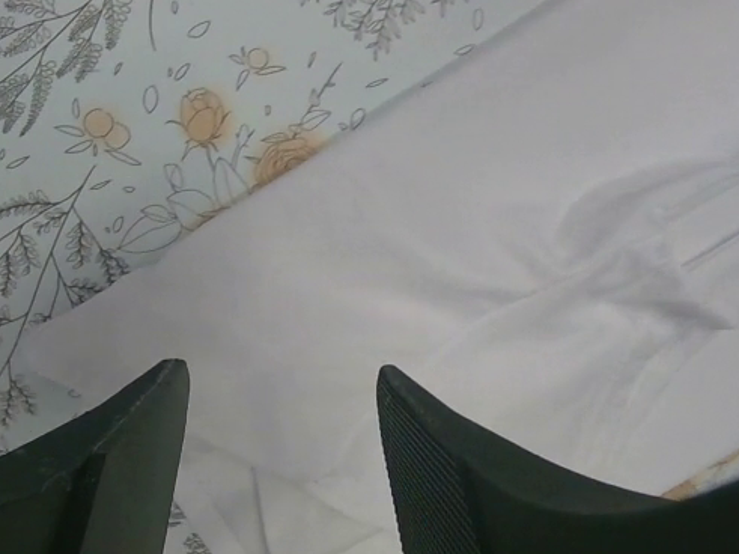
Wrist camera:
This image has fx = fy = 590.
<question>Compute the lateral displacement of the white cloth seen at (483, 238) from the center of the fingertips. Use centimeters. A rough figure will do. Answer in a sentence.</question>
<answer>To be in line with the white cloth seen at (483, 238), the fingertips should slide 8 centimeters right.</answer>
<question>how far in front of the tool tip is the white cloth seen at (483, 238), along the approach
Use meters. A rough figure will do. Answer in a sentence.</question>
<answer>Looking down the gripper's axis, the fingertips are behind the white cloth seen at (483, 238) by 0.10 meters.</answer>
